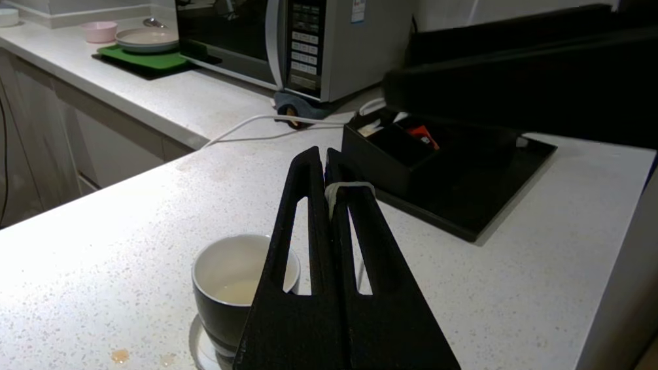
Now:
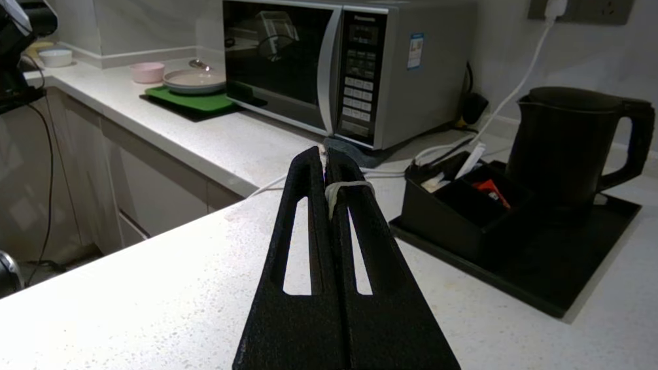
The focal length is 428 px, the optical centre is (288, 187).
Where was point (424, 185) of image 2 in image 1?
[361, 130]
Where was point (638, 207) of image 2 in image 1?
[554, 148]
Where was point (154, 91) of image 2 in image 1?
[107, 51]
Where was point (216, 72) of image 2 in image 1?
[170, 31]
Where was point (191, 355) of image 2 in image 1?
[143, 285]
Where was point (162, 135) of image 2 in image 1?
[115, 93]
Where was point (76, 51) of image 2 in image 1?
[23, 10]
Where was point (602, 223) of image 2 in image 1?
[520, 161]
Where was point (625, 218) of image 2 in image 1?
[542, 157]
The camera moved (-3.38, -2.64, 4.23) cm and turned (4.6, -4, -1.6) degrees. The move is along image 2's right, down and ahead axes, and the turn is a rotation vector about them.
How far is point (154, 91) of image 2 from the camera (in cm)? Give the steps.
Same point in image 1: (107, 51)
Lens distortion: small
Corrected for the turn = (107, 51) rotated by (-4.6, 4, 1.6) degrees = (148, 87)
Parallax in x = 148 - 154 = -6 px, too small to triangulate
Estimated depth ~ 119.2 cm
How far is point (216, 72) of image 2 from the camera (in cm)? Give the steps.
Same point in image 1: (170, 31)
Lens distortion: small
Corrected for the turn = (170, 31) rotated by (-4.6, 4, 1.6) degrees = (208, 68)
Parallax in x = 208 - 216 = -8 px, too small to triangulate
Estimated depth ~ 130.3 cm
